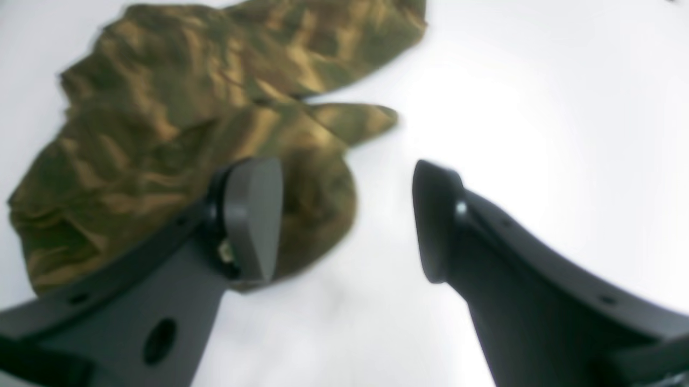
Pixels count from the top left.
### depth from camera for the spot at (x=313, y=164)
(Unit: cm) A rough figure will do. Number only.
24

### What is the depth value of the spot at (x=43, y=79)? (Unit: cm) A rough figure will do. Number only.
30

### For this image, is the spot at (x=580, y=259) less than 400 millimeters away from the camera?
yes

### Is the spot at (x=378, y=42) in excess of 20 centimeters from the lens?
yes

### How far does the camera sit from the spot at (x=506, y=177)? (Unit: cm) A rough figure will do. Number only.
24

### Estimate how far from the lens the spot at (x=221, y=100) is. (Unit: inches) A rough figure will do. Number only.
11

